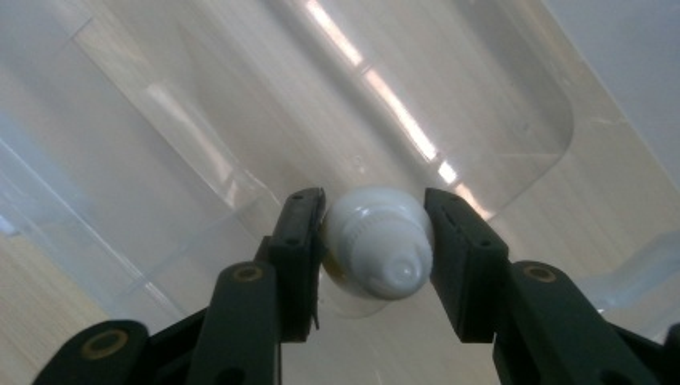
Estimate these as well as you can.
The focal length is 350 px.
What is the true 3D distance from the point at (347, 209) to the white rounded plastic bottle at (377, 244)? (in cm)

Around 1.6 cm.

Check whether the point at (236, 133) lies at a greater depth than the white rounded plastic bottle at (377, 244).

Yes.

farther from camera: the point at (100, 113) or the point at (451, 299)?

The point at (100, 113).

